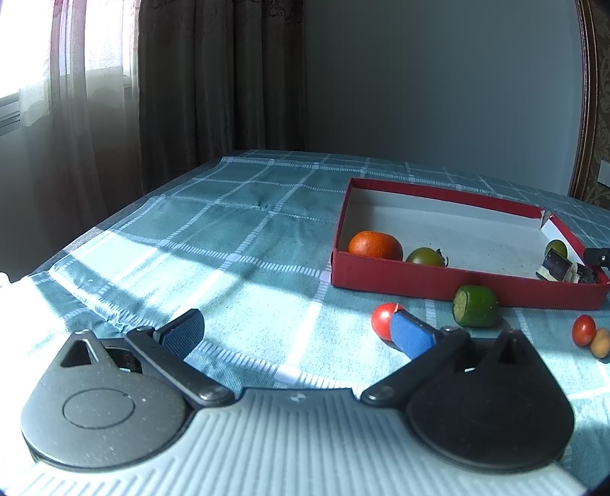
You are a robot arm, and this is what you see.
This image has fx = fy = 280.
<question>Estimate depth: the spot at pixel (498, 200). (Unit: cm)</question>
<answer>33.0</answer>
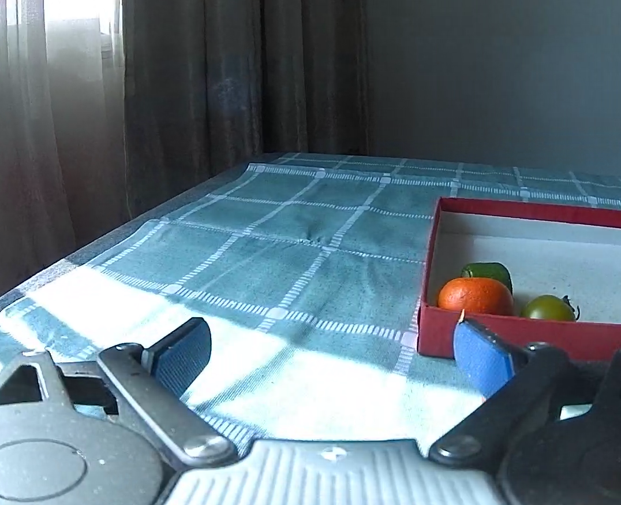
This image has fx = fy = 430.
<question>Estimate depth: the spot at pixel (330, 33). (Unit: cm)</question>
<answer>114.1</answer>
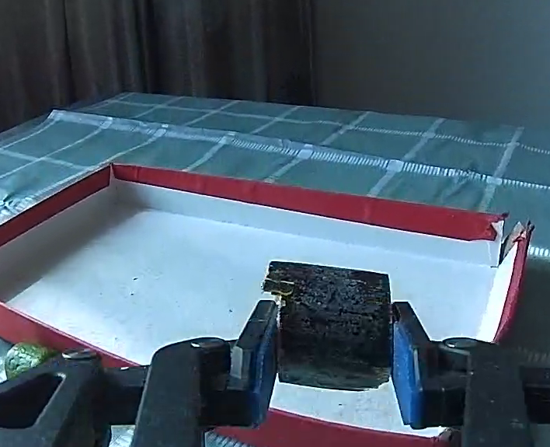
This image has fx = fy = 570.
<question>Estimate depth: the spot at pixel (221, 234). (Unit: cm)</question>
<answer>42.3</answer>
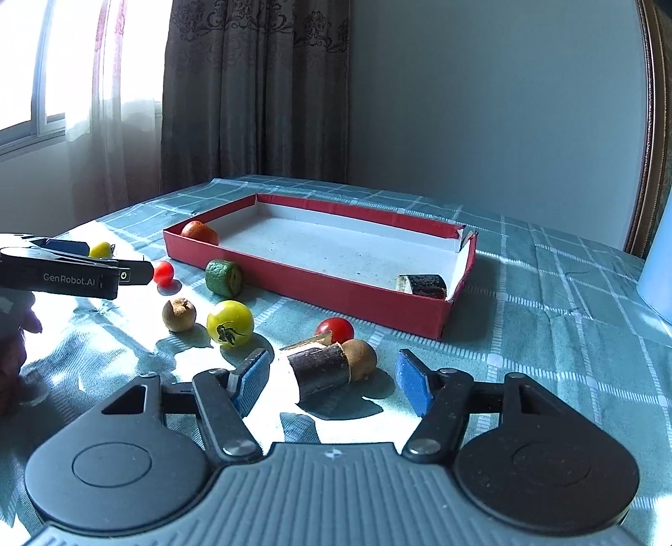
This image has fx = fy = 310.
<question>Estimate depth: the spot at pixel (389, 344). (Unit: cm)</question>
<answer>23.0</answer>
